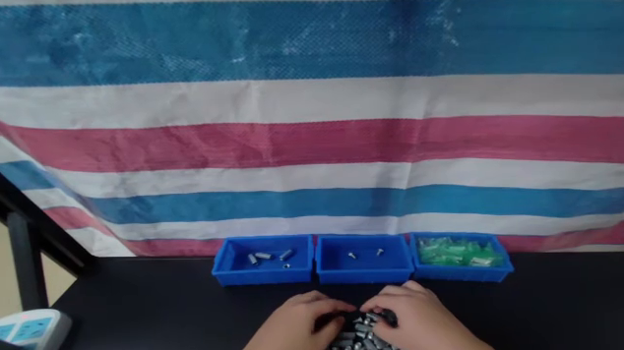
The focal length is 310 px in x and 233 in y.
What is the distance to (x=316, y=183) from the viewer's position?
417 mm

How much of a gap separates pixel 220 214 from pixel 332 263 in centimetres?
20.7

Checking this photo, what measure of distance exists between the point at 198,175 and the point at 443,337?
38.3 centimetres

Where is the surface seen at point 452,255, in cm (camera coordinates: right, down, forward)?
(21.8, 16.4, 43.9)

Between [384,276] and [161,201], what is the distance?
0.361m

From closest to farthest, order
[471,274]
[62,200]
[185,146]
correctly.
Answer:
[185,146], [471,274], [62,200]

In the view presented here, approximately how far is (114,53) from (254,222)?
0.312 m

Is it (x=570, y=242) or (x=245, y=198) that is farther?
(x=570, y=242)

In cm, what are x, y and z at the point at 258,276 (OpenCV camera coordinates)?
(-8.0, 20.6, 45.4)

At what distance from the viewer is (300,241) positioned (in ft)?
1.746

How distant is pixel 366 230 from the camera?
1.640 ft

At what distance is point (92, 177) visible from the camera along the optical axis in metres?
0.422

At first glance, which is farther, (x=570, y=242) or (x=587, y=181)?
(x=570, y=242)

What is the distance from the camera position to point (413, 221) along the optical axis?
476 millimetres

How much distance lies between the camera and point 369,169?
406 mm

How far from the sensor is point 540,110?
33.6cm

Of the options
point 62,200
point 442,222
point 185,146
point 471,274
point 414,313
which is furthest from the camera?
point 62,200

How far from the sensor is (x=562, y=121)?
1.120 ft

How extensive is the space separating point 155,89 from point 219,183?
0.517 feet

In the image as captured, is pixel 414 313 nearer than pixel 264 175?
Yes

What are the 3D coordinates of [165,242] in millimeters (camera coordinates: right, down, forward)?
(-253, 158, 548)

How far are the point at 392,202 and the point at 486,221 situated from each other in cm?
17.1

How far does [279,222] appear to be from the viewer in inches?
19.40
